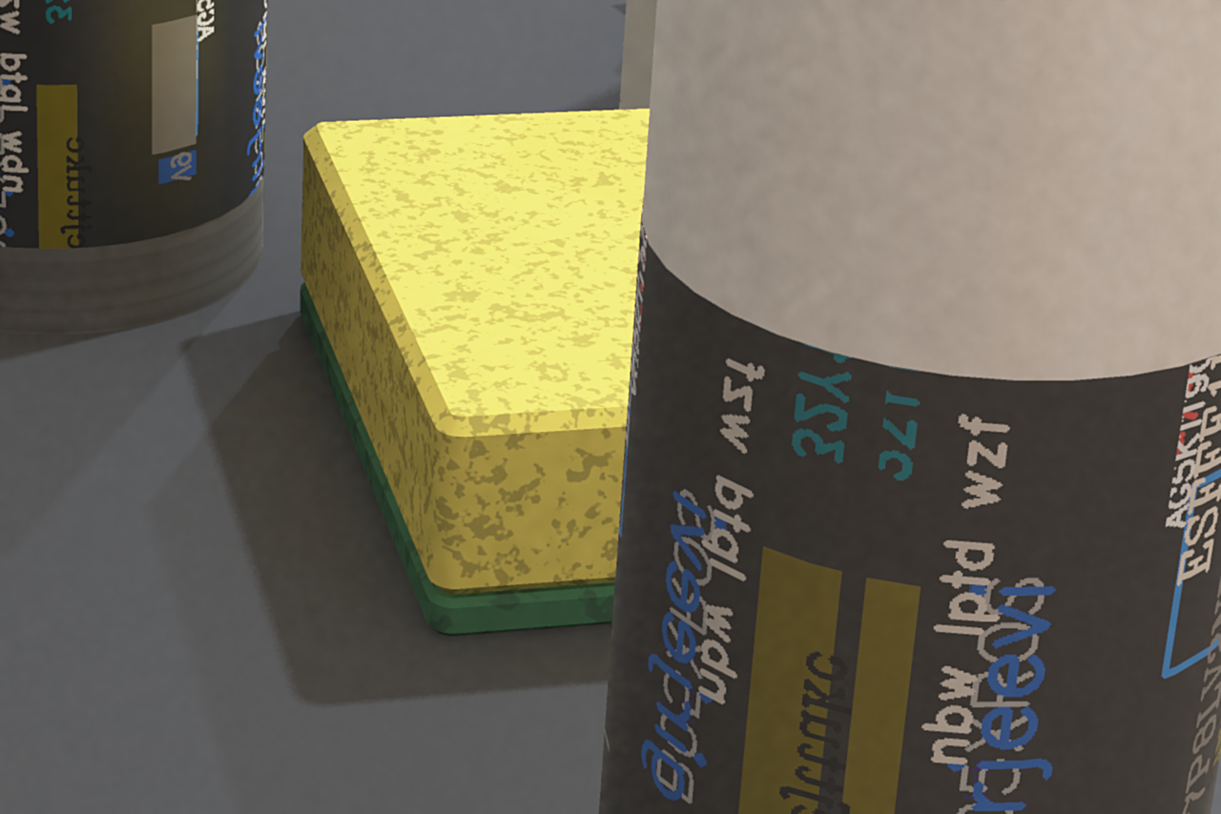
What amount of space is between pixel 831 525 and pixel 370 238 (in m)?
0.217

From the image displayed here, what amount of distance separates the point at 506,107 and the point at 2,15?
14.2cm

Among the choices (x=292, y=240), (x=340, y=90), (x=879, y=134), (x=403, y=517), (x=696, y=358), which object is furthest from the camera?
(x=340, y=90)

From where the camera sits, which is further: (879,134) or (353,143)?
(353,143)

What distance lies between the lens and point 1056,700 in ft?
1.001

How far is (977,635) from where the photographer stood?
30.1 cm

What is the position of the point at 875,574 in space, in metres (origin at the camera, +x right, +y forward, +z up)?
(0.023, 0.299, -0.014)

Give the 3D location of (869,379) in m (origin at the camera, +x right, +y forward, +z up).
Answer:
(0.022, 0.292, 0.002)

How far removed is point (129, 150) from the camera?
21.11 inches

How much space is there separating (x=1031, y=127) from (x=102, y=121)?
277 millimetres

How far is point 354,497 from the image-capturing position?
505 mm

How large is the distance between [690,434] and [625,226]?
0.211 meters

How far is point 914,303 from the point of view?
0.288 metres

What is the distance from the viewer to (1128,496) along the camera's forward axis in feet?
0.977

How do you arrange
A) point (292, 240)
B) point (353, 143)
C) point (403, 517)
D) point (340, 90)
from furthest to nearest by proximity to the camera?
point (340, 90)
point (292, 240)
point (353, 143)
point (403, 517)

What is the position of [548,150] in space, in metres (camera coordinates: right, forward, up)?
(-0.010, 0.540, 0.040)

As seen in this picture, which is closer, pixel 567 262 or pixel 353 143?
pixel 567 262

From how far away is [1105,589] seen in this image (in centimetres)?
30.1

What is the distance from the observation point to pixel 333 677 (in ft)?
1.508

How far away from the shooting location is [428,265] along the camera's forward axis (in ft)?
1.637

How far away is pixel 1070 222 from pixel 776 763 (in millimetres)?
60
